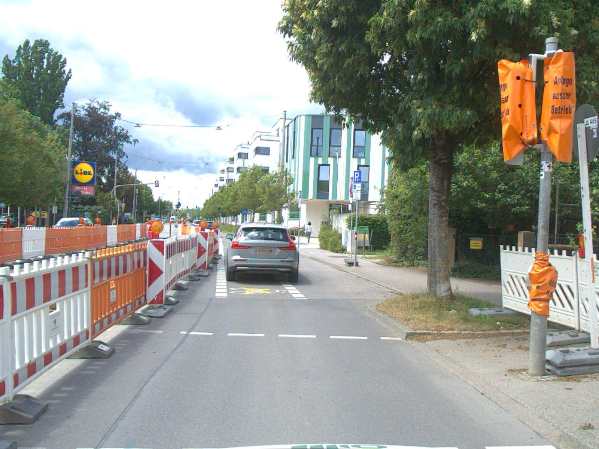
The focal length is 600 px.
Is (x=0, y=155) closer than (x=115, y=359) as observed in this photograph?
No

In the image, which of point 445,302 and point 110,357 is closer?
point 110,357

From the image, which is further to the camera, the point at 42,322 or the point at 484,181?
the point at 484,181

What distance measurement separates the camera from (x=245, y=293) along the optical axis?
43.0 feet

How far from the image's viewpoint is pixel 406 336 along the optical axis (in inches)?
330

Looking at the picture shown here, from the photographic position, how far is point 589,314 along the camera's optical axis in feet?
25.2

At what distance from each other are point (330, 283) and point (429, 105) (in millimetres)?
7931

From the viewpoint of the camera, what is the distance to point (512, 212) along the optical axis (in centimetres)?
1950

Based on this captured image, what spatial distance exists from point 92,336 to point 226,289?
713cm

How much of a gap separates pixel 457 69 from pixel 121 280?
5144 mm

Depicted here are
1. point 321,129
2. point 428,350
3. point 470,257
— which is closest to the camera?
point 428,350

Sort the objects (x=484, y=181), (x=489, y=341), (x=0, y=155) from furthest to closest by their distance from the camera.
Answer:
1. (x=0, y=155)
2. (x=484, y=181)
3. (x=489, y=341)

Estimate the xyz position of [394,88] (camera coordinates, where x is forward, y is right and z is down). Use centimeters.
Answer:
(974, 153, -209)

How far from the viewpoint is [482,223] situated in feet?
71.1

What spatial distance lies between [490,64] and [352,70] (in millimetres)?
2447

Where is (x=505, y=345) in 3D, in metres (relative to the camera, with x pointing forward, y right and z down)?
(7.65, 2.61, 1.47)

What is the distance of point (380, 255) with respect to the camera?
27551 mm

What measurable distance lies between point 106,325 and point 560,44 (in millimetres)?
6024

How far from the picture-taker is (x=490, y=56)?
731 centimetres

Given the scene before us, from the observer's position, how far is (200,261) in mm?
17061

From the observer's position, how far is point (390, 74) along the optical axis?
964 centimetres

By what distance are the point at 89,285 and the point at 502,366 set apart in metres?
4.64

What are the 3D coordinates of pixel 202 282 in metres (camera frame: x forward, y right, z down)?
(14.92, -2.38, 1.37)
